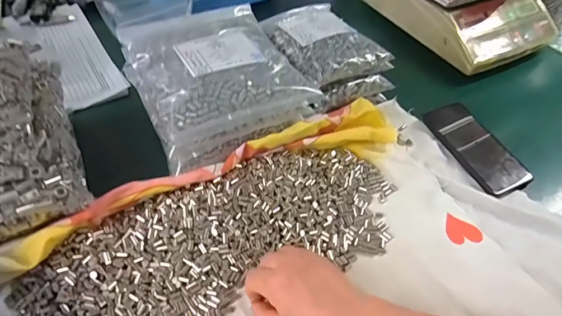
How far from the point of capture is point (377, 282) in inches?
14.88

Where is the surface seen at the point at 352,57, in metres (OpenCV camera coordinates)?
(0.102, -0.142, 0.503)

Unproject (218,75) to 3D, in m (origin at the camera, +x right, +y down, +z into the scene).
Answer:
(-0.072, -0.097, 0.430)

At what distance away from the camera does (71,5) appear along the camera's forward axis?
2.348ft

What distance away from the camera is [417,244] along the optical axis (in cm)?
40.8

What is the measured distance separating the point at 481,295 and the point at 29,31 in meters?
0.806

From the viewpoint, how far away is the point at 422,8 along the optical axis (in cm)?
65.0

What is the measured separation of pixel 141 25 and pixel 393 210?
0.417 meters

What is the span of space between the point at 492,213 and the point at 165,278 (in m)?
0.391

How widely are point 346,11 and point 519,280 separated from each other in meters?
0.837

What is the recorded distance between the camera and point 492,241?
406 mm

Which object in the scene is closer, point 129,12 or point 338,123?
point 338,123

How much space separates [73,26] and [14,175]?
46.2 centimetres

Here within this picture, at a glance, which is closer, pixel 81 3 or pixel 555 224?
pixel 555 224

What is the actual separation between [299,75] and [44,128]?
0.286 metres

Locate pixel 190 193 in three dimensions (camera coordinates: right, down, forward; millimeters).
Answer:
(-105, 41, 424)

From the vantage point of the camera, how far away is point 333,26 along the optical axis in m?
0.531

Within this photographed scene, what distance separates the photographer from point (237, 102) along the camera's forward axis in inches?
16.43

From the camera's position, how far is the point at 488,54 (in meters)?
0.622

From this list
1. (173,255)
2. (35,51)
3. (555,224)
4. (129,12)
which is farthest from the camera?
(129,12)

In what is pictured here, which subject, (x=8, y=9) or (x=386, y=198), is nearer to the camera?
(x=386, y=198)

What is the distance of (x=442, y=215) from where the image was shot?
0.436 meters

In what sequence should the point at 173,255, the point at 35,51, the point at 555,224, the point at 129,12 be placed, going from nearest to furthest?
the point at 173,255 < the point at 555,224 < the point at 35,51 < the point at 129,12
